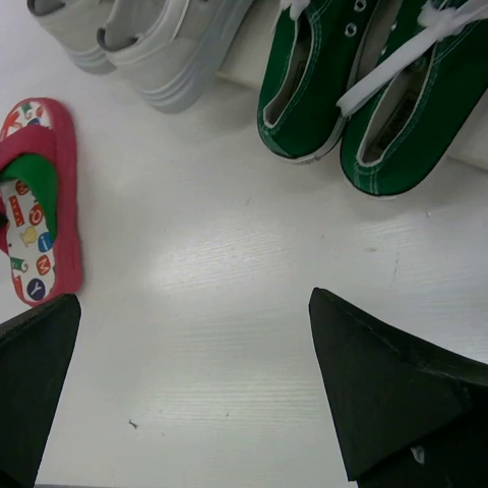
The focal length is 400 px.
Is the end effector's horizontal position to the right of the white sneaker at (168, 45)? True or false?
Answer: true
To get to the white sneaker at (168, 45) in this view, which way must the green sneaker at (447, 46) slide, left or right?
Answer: left
